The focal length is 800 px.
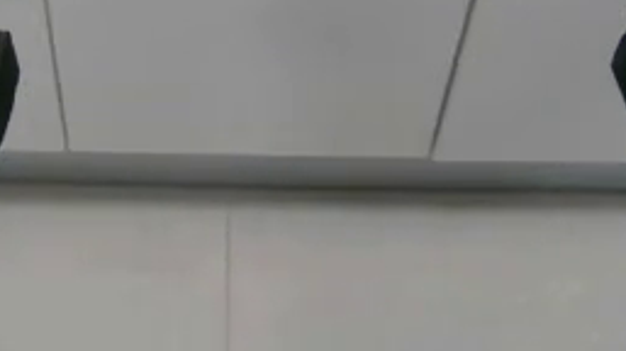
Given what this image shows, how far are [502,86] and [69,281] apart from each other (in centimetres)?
48.5

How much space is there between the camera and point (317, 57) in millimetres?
755

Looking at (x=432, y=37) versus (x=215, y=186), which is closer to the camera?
(x=432, y=37)

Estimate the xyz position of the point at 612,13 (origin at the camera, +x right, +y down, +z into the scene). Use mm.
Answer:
(270, -147, 731)

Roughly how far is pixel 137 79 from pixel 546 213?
1.672ft

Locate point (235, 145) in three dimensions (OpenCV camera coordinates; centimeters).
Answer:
(-8.0, -3.2, 82.9)

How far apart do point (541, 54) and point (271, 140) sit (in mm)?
277

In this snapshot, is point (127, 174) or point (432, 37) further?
point (127, 174)

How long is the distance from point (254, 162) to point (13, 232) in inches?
10.90

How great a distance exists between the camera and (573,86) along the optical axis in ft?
2.597

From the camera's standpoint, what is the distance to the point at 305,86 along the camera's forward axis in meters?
0.779

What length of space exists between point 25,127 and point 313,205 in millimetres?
334

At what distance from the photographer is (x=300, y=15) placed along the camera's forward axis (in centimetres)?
72.2

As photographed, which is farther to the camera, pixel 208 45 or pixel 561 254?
pixel 561 254

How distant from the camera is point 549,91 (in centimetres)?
79.5

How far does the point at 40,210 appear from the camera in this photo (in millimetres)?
898

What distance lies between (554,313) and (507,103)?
0.784ft

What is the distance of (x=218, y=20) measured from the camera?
0.720 metres

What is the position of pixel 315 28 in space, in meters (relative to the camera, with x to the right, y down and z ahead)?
(0.002, -0.135, 0.731)

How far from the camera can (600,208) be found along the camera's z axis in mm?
989

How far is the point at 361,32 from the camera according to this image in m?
0.738
